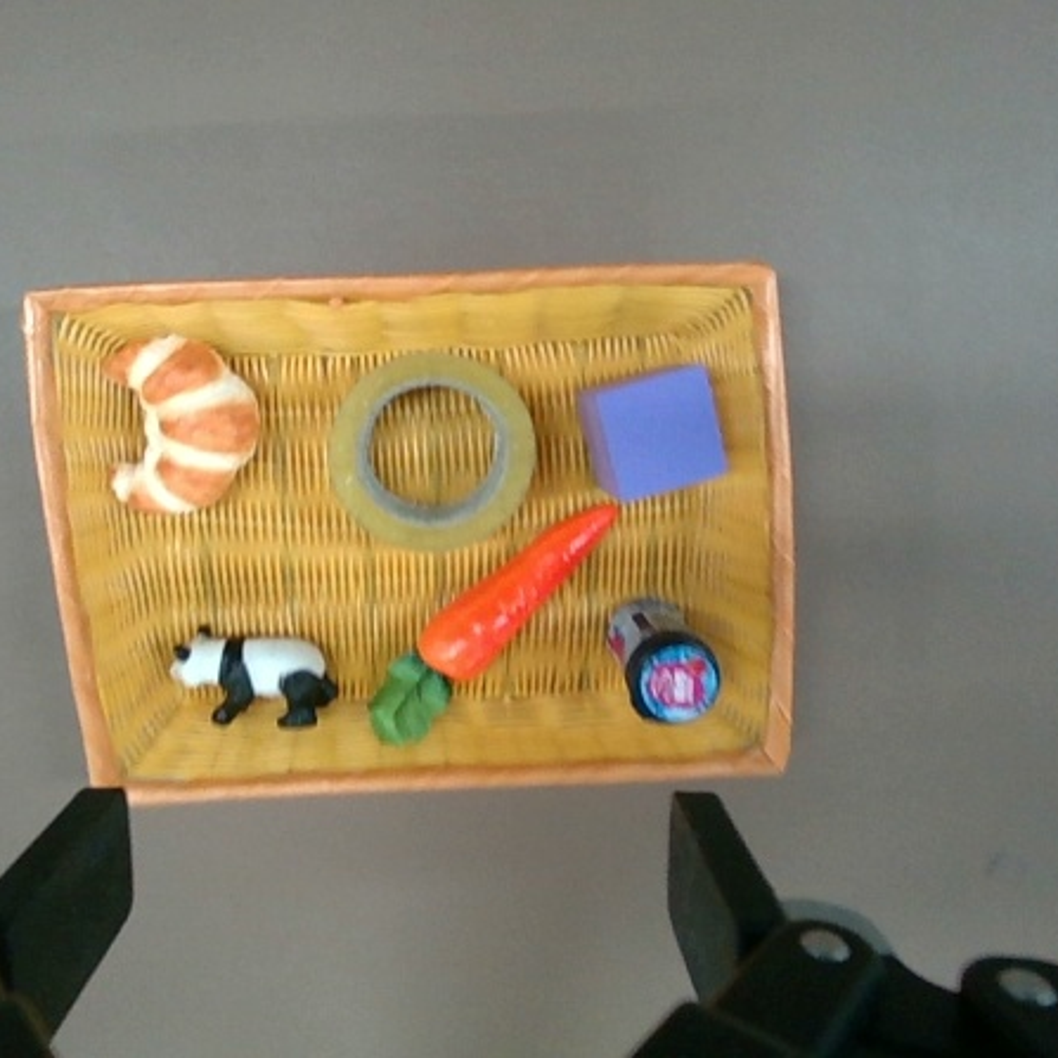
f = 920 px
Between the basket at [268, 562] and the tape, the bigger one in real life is the basket.
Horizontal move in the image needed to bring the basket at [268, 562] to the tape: right.
